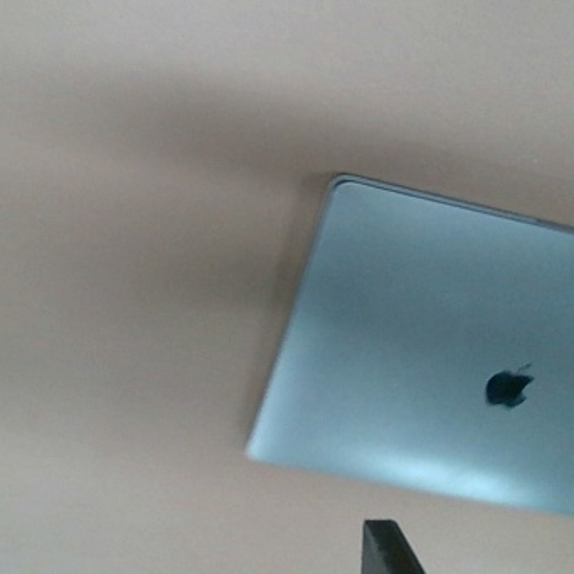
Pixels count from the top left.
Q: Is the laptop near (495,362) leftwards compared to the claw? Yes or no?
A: no
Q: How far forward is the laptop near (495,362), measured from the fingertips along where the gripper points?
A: 26.2 centimeters
